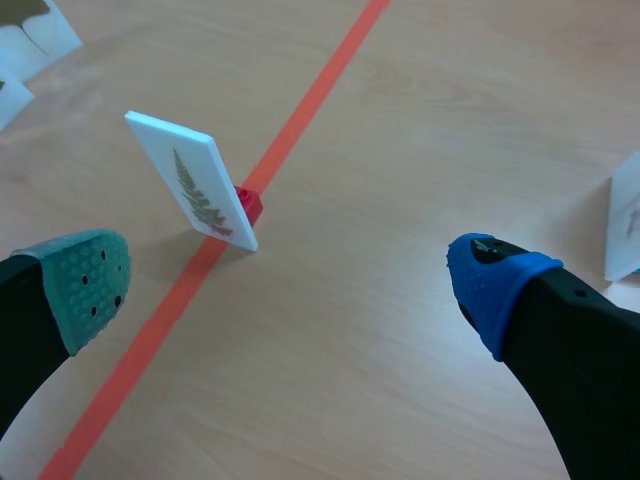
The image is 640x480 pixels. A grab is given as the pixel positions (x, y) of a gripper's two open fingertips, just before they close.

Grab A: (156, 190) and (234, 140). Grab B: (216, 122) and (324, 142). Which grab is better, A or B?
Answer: A

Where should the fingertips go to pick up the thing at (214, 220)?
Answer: [[159, 194], [213, 133]]

